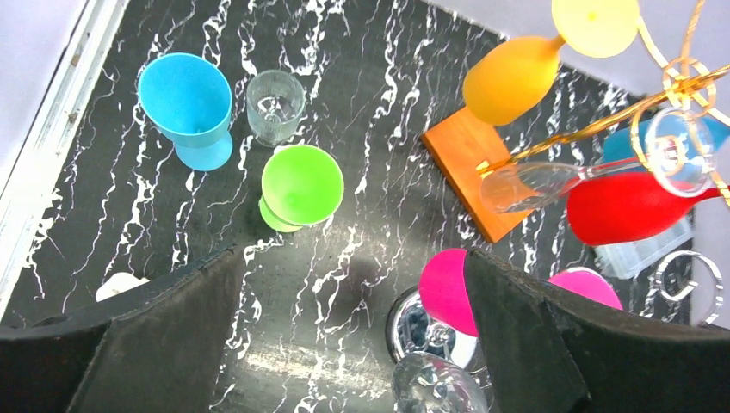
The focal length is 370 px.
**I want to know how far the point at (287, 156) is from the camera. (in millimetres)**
Around 383 millimetres.

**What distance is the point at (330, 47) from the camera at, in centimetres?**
Around 58.5 centimetres.

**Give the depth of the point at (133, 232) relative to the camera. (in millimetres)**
I'd say 474 millimetres.

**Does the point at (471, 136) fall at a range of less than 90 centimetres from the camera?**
Yes

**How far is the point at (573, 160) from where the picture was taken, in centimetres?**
It's about 69.8 centimetres away.

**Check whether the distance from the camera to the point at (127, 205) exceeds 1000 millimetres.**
No

